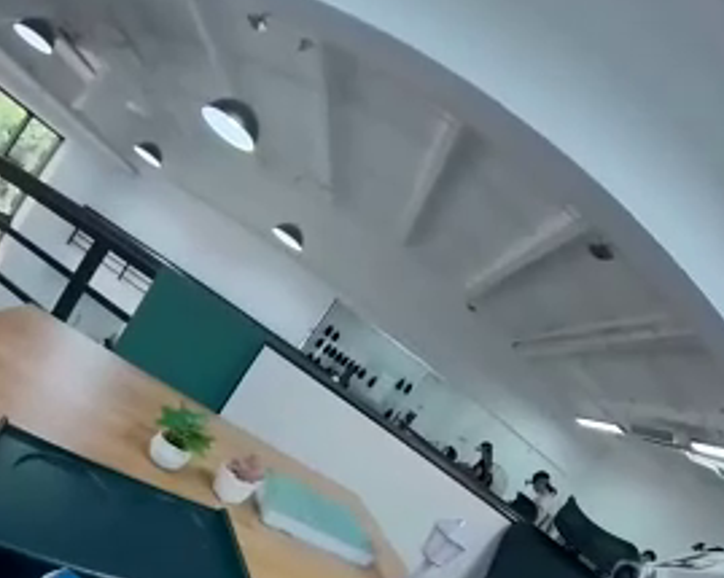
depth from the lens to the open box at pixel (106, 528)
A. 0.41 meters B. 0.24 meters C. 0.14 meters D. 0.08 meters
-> B. 0.24 meters
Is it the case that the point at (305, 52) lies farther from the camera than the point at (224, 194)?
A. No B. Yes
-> A. No
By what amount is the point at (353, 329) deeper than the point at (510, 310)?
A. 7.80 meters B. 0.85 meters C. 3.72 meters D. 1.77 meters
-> D. 1.77 meters
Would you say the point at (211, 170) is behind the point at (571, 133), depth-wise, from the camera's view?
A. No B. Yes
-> B. Yes
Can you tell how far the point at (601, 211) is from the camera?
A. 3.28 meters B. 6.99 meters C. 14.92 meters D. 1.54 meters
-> D. 1.54 meters
